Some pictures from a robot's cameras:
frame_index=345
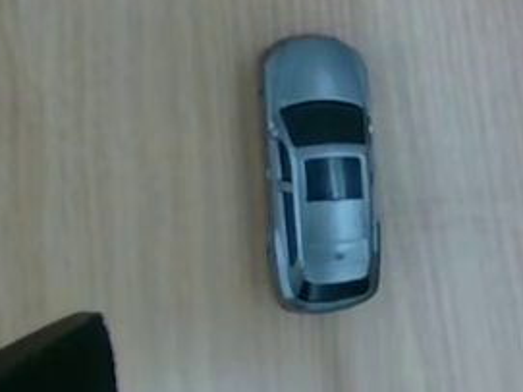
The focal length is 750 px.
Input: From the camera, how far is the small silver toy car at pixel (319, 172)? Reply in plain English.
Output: From where the picture was taken, the small silver toy car at pixel (319, 172) is about 17.7 centimeters away.
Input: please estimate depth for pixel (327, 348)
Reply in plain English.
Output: The camera is separated from pixel (327, 348) by 20.0 centimeters.
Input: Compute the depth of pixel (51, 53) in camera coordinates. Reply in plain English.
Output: Seen from the camera, pixel (51, 53) lies at a depth of 19.1 centimeters.
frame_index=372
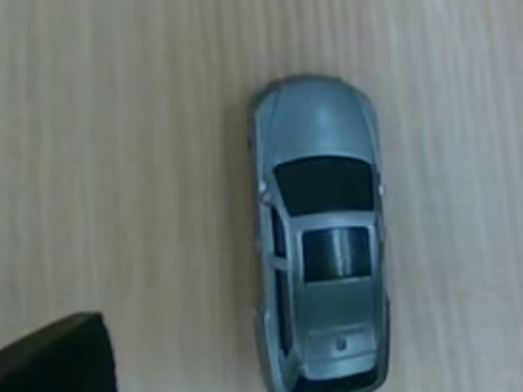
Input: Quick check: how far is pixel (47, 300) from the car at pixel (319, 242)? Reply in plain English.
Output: From pixel (47, 300) to the car at pixel (319, 242) it is 5.7 centimeters.
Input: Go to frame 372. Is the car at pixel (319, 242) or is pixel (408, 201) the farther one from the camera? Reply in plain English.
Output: Ranking the car at pixel (319, 242) and pixel (408, 201) by depth, the farther comes out as pixel (408, 201).
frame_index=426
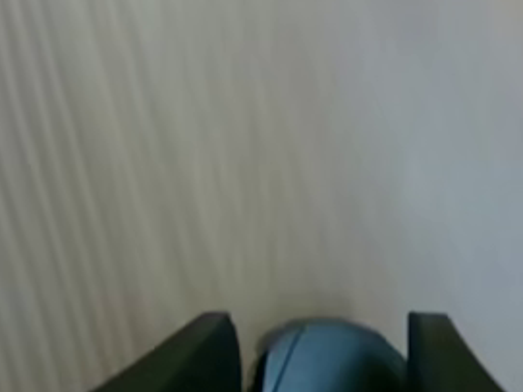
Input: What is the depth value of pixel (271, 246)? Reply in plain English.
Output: The distance between the lens and pixel (271, 246) is 14.6 centimeters.
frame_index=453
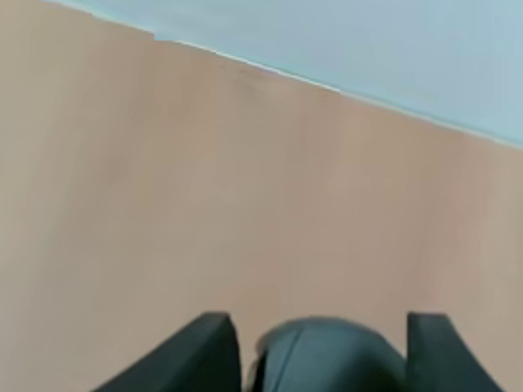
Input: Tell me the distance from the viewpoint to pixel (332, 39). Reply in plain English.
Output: Measured from the camera, pixel (332, 39) is 33.7 centimeters away.
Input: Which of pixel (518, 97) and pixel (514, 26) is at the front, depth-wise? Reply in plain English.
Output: Between pixel (518, 97) and pixel (514, 26), the one more in the foreground is pixel (514, 26).
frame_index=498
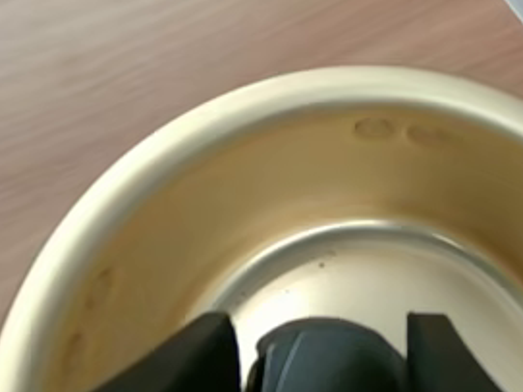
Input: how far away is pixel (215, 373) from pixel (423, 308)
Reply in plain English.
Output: A straight line from pixel (423, 308) to pixel (215, 373) would be 13.7 centimeters long.
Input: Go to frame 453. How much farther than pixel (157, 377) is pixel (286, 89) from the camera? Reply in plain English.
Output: The distance from the camera to pixel (286, 89) exceeds that to pixel (157, 377) by 28.3 centimeters.
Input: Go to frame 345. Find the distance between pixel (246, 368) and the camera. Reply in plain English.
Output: Pixel (246, 368) lies at roughly 19.7 centimeters from the camera.
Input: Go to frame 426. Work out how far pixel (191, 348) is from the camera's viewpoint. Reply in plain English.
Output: The camera sees pixel (191, 348) at a depth of 10.5 centimeters.
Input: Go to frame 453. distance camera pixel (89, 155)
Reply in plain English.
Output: The picture puts pixel (89, 155) at a depth of 36.9 centimeters.
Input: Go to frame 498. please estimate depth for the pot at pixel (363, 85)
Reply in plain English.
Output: The picture puts the pot at pixel (363, 85) at a depth of 18.5 centimeters.
